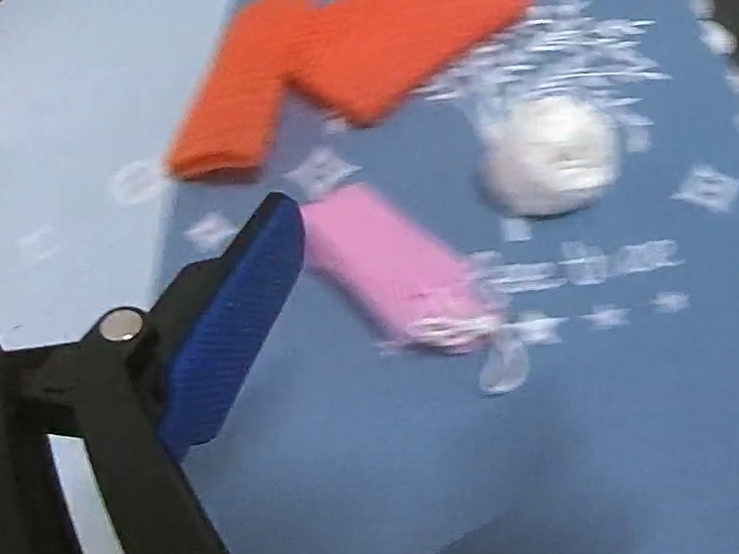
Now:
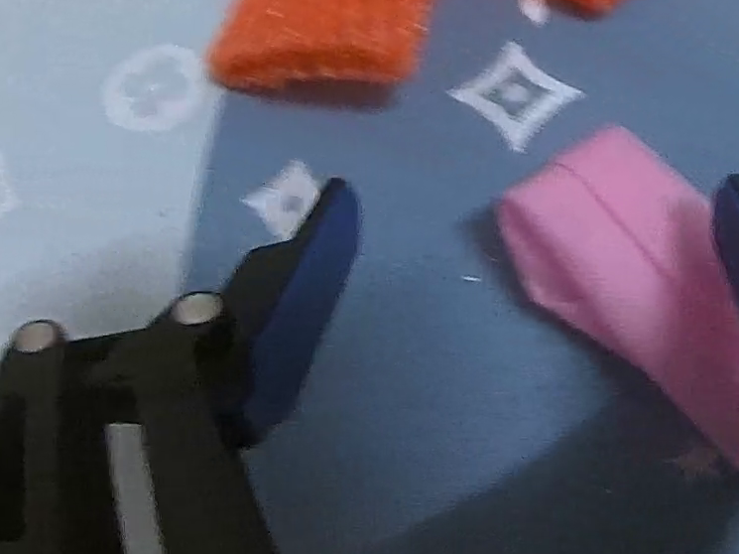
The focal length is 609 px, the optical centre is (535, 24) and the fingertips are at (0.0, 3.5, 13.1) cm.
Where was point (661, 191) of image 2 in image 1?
[376, 210]
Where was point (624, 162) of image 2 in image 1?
[359, 197]
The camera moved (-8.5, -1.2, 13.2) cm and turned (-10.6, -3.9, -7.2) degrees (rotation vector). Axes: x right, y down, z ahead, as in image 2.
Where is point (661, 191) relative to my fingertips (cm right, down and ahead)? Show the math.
Match in image 1: (376, 210)
Lens distortion: too large to triangulate
Depth: about 12.8 cm
Right of the camera: about 2.8 cm
Down from the camera: about 3.7 cm
From the fingertips = (right, down, depth) - fingertips = (2.8, 3.7, 12.8) - (0.0, 3.5, 13.1) = (2.8, 0.2, -0.3) cm
Would closing now pinch that exact spot? maybe
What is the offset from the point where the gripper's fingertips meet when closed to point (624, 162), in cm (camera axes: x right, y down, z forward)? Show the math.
Match in image 1: (359, 197)
Lens distortion: too large to triangulate
Depth: about 13.2 cm
Right of the camera = (x - centre x) * depth / focal length = (624 - 535) * 13.2 / 609 = 1.9 cm
Down from the camera = (y - centre y) * depth / focal length = (162 - 24) * 13.2 / 609 = 3.0 cm
From the fingertips = (right, down, depth) - fingertips = (1.9, 3.0, 13.2) - (0.0, 3.5, 13.1) = (1.9, -0.5, 0.1) cm
Would closing now pinch that exact spot? maybe
